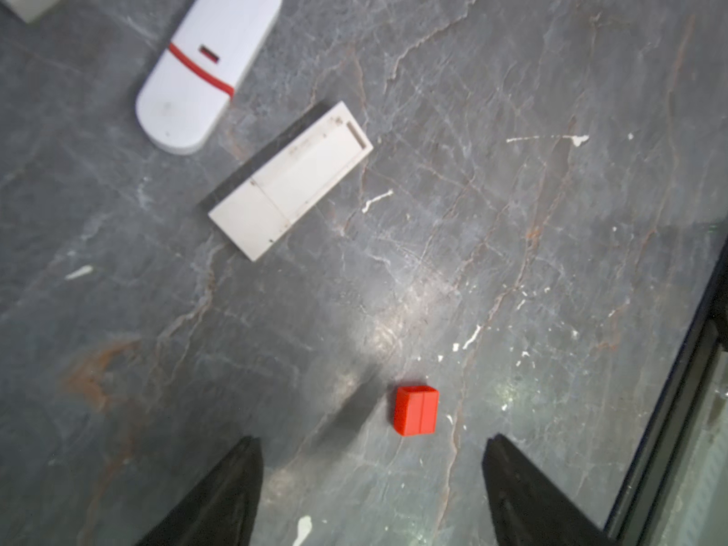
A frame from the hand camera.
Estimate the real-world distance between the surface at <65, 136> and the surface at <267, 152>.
5.0 centimeters
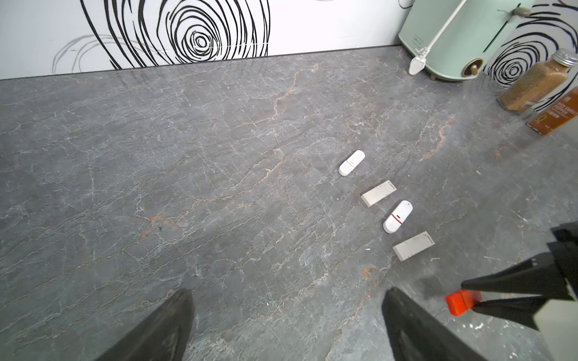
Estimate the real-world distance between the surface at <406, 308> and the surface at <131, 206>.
28.3 centimeters
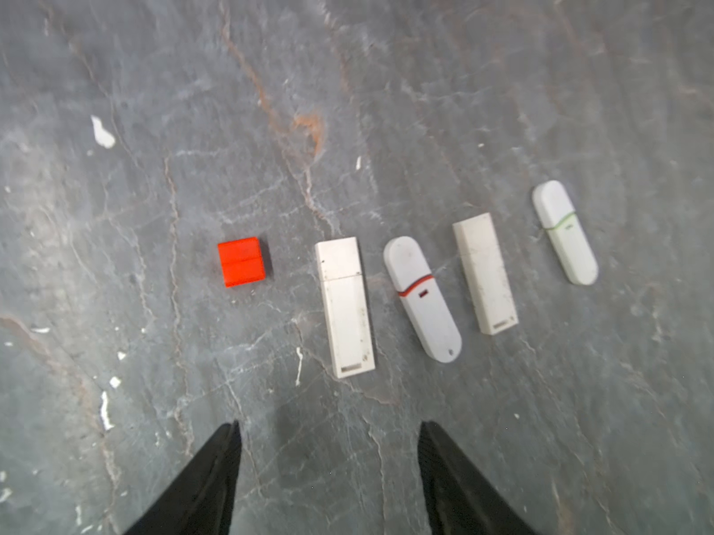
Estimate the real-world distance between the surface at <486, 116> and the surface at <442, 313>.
10.5 centimeters
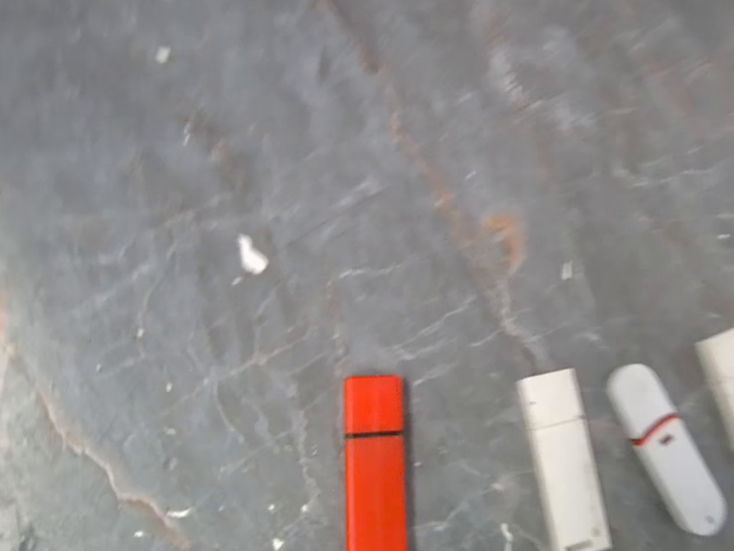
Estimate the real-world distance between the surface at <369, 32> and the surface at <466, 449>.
13.8 centimeters
